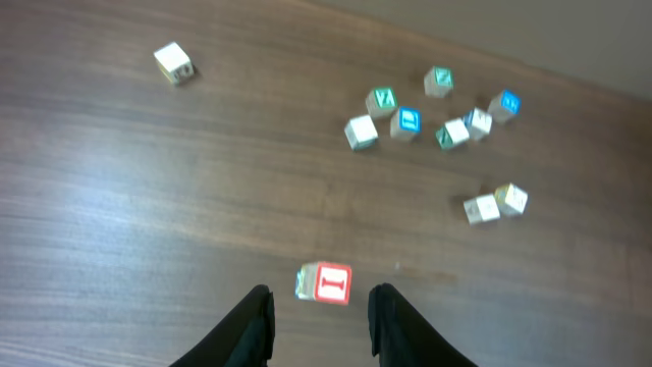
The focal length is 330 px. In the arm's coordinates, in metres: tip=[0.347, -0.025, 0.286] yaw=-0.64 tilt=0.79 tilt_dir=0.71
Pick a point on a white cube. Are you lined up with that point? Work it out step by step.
White cube: pixel (173, 60)
Where the gripper would land if lowered straight down: (267, 293)
Gap right in the picture ≈ -0.130 m
Gap up in the picture ≈ 0.266 m
Picture right, in the arm's axes = (cos(yaw), sin(yaw)) = (cos(-0.64), sin(-0.64)) = (0.802, -0.597)
Picture up, in the arm's axes = (-sin(yaw), cos(yaw)) = (0.597, 0.802)
Move = gap right · picture right + gap up · picture up = -0.130 · (0.802, -0.597) + 0.266 · (0.597, 0.802) = (0.055, 0.291) m
Target = tip + move = (0.347, -0.025) + (0.055, 0.291) = (0.402, 0.266) m
Length of the move = √(0.055² + 0.291²) = 0.296 m
Lined up (within 0.02 m)? 0.296 ≥ 0.02, so no
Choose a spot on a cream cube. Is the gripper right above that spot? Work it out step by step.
Cream cube: pixel (481, 207)
Where the gripper would land if lowered straight down: (267, 293)
Gap right in the picture ≈ 0.267 m
Gap up in the picture ≈ 0.108 m
Picture right, in the arm's axes = (cos(yaw), sin(yaw)) = (cos(-0.64), sin(-0.64)) = (0.802, -0.597)
Picture up, in the arm's axes = (-sin(yaw), cos(yaw)) = (0.597, 0.802)
Move = gap right · picture right + gap up · picture up = 0.267 · (0.802, -0.597) + 0.108 · (0.597, 0.802) = (0.279, -0.073) m
Target = tip + move = (0.347, -0.025) + (0.279, -0.073) = (0.626, -0.098) m
Length of the move = √(0.279² + (-0.073)²) = 0.288 m
Lined up (within 0.02 m)? 0.288 ≥ 0.02, so no
